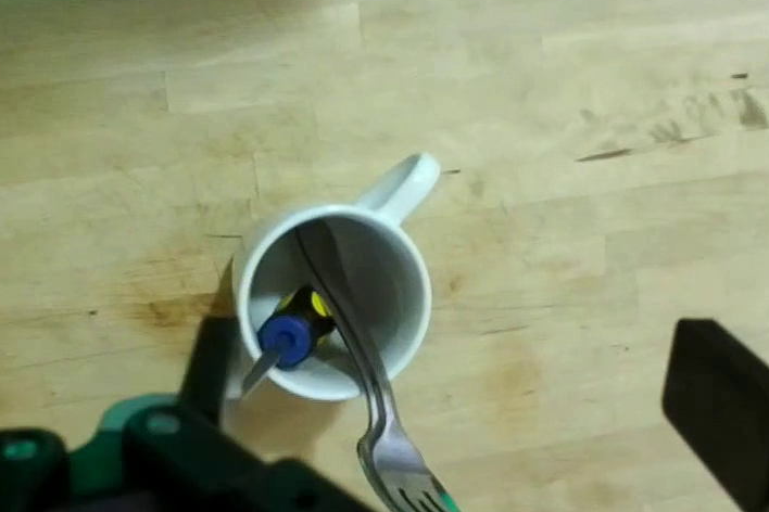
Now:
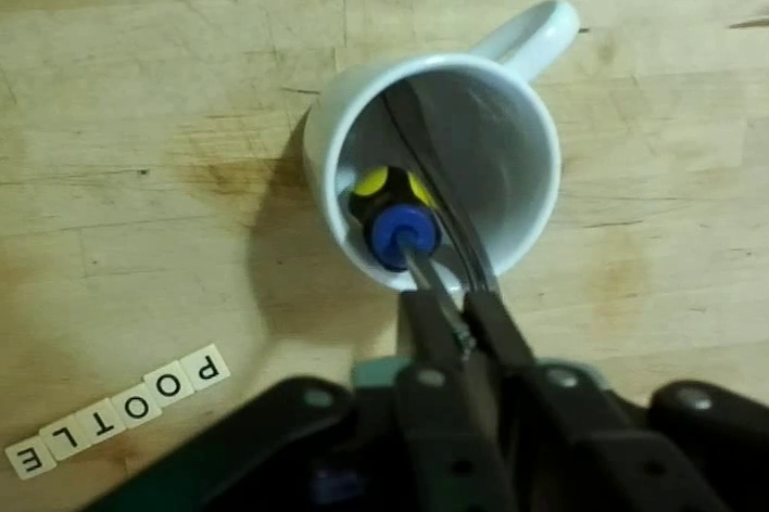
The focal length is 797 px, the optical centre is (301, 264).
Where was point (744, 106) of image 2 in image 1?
[600, 224]
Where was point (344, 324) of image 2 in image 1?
[277, 434]
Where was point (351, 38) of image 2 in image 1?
[262, 190]
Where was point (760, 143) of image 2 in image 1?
[620, 253]
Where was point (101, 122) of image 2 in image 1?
[55, 272]
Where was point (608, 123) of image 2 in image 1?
[487, 245]
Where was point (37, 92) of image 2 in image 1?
[0, 252]
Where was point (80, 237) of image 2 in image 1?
[40, 371]
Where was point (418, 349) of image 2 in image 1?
on the gripper
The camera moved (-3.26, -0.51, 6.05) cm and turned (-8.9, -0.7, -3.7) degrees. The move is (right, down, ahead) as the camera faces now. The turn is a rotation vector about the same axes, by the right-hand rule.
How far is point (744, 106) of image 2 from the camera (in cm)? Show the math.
In image 1: (600, 224)
Lens distortion: small
Without the rotation = (600, 224) rotated by (8.9, 0.7, 3.7) degrees = (623, 118)
Parallax in x = 623 - 744 = -121 px
Pixels from centre = 623 - 301 = 322 px
Depth = (focal length · move right - pixels from centre · move ahead) / parallax = (797 · (-3.26) - 322 · 6.05) / (-121) = (-2598.22 - 1948.1) / (-121) = -4546.32 / (-121) = 37.6 cm
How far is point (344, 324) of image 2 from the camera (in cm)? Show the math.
In image 1: (277, 434)
Lens distortion: small
Without the rotation = (277, 434) rotated by (8.9, 0.7, 3.7) degrees = (280, 306)
Parallax in x = 280 - 344 = -64 px
Pixels from centre = 280 - 301 = -21 px
Depth = (focal length · move right - pixels from centre · move ahead) / parallax = (797 · (-3.26) - (-21) · 6.05) / (-64) = (-2598.22 - (-127.05)) / (-64) = -2471.17 / (-64) = 38.6 cm
